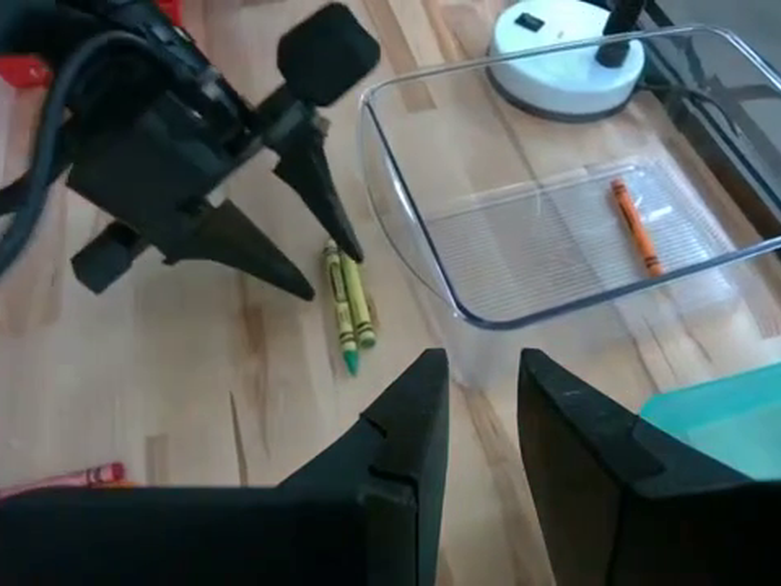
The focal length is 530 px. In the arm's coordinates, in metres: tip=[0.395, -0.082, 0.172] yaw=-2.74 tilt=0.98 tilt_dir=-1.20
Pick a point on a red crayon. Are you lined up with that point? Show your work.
Red crayon: pixel (100, 474)
Where the gripper would land, going straight down: (450, 539)
Gap right in the picture: about -0.168 m
Gap up in the picture: about 0.025 m
Picture right, in the arm's axes = (cos(yaw), sin(yaw)) = (cos(-2.74), sin(-2.74)) = (-0.920, -0.391)
Picture up, in the arm's axes = (-sin(yaw), cos(yaw)) = (0.391, -0.920)
Move = gap right * picture right + gap up * picture up = -0.168 * (-0.920, -0.391) + 0.025 * (0.391, -0.920) = (0.164, 0.043) m
New position = tip + move = (0.395, -0.082) + (0.164, 0.043) = (0.559, -0.039) m
Distance to move = sqrt(0.164^2 + 0.043^2) = 0.170 m
Lined up (within 0.02 m)? 0.170 >= 0.02, so no
